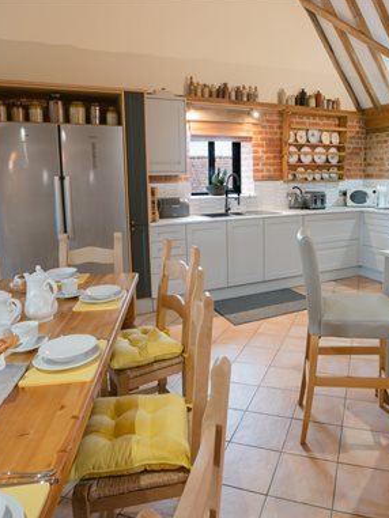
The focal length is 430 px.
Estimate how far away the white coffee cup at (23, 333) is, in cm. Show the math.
Edges: (11, 331), (38, 331)
Physical size ≈ 9.8 cm
Size in the image = 38 − 11 = 27 px
Depth = focal length × physical size ÷ size in the image = 430 × 9.8 ÷ 27 = 156.1 cm
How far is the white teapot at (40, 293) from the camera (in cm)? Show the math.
Edges: (39, 265), (37, 321)
Physical size ≈ 23.2 cm
Size in the image = √((39 − 37)² + (321 − 265)²) = 56 px
Depth = focal length × physical size ÷ size in the image = 430 × 23.2 ÷ 56 = 178.1 cm
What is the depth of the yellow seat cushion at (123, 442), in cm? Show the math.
Edges: (73, 462), (190, 452)
Physical size ≈ 38.6 cm
Size in the image = √((190 − 73)² + (462 − 452)²) = 117 px
Depth = focal length × physical size ÷ size in the image = 430 × 38.6 ÷ 117 = 141.9 cm
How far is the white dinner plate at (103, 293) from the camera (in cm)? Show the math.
Edges: (80, 294), (122, 291)
Physical size ≈ 20.5 cm
Size in the image = √((122 − 80)² + (294 − 291)²) = 42 px
Depth = focal length × physical size ÷ size in the image = 430 × 20.5 ÷ 42 = 209.9 cm
